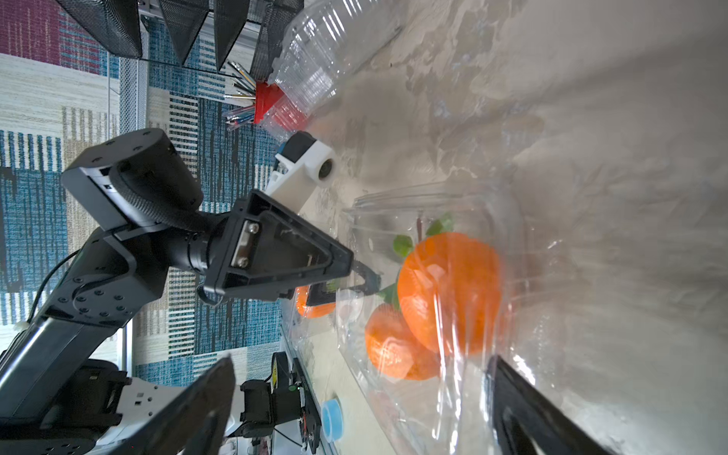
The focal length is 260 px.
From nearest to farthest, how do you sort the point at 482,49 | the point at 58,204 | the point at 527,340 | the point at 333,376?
the point at 527,340
the point at 482,49
the point at 333,376
the point at 58,204

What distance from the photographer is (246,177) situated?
73.6 centimetres

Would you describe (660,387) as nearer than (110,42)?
Yes

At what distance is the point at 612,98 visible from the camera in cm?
12.8

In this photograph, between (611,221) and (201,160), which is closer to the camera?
(611,221)

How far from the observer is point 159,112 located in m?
0.626

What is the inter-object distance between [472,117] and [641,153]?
101mm

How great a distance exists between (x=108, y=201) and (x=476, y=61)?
29.8 centimetres

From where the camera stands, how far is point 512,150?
6.74 inches

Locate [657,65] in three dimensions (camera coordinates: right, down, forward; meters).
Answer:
(0.129, -0.066, 0.115)

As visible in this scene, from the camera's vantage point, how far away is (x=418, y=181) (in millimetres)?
253

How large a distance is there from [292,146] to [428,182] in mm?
132

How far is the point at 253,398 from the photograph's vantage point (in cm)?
52.7

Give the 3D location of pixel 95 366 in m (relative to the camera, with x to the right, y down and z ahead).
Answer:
(-0.352, 0.169, 0.331)

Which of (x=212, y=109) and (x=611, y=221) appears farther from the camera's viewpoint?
(x=212, y=109)

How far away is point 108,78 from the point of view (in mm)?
569

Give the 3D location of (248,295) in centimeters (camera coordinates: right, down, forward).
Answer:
(-7.4, 4.0, 16.3)

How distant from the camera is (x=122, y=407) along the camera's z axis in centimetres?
35.5

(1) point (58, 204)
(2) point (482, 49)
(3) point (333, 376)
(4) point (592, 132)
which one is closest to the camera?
(4) point (592, 132)

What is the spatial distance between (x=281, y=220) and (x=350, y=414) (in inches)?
12.83

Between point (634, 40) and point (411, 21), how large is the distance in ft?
0.654

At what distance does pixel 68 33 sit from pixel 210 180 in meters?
0.378

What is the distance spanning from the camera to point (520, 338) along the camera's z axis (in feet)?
0.533
